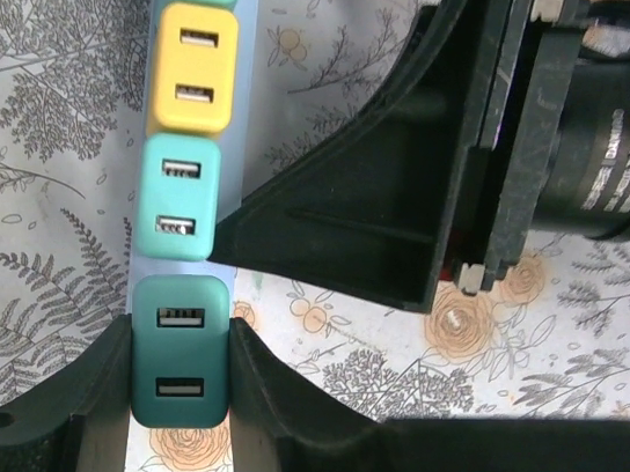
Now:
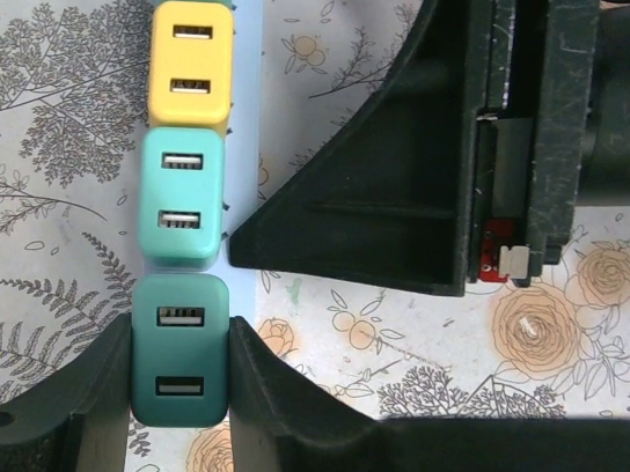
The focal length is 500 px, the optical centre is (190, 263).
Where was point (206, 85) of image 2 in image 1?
[209, 93]
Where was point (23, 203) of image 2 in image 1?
[1, 174]
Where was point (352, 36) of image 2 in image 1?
[334, 34]
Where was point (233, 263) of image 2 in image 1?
[212, 258]
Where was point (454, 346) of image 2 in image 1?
[391, 333]
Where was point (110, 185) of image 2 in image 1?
[90, 163]
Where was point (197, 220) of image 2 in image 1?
[192, 226]
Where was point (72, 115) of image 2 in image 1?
[54, 87]
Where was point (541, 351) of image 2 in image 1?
[461, 340]
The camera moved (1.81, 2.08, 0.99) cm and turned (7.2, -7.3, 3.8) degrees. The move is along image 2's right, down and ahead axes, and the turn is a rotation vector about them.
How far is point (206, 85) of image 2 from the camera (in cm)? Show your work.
Match in image 1: (209, 93)
Lens distortion: small
Without the rotation = (209, 93) rotated by (-7.2, 7.3, -3.8) degrees = (263, 156)
Shift in y = 156 - 85 = 71 px
Pixels from centre = 156 - 263 = -107 px
Depth = (focal length · move down - pixels from centre · move ahead) / shift = (500 · 2.08 - (-107) · 0.99) / 71 = (1040 - (-105.93)) / 71 = 1145.93 / 71 = 16.1 cm
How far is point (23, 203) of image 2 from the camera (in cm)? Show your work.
Match in image 1: (1, 174)
Lens distortion: small
Without the rotation = (1, 174) rotated by (-7.2, 7.3, -3.8) degrees = (70, 250)
Shift in x = 70 - 23 = 47 px
Pixels from centre = 70 - 190 = -120 px
Depth = (focal length · move right - pixels from centre · move ahead) / shift = (500 · 1.81 - (-120) · 0.99) / 47 = (905 - (-118.8)) / 47 = 1023.8 / 47 = 21.8 cm
